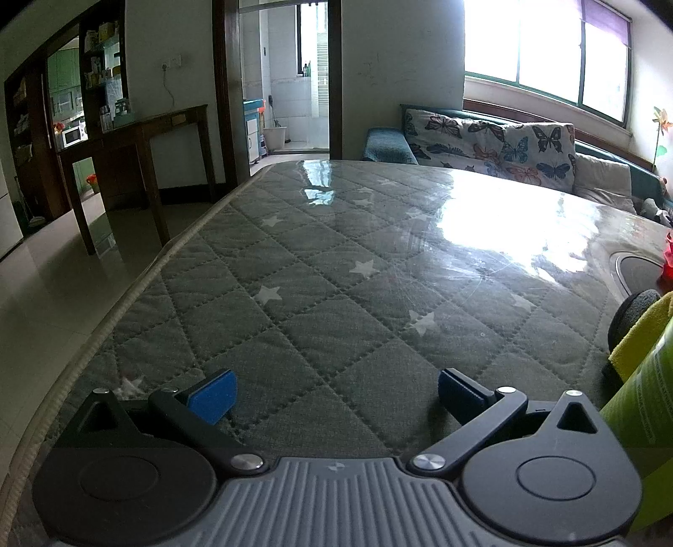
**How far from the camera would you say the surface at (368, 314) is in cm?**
19.3

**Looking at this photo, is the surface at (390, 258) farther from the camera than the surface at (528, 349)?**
Yep.

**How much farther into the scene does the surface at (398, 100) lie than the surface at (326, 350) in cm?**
140.3

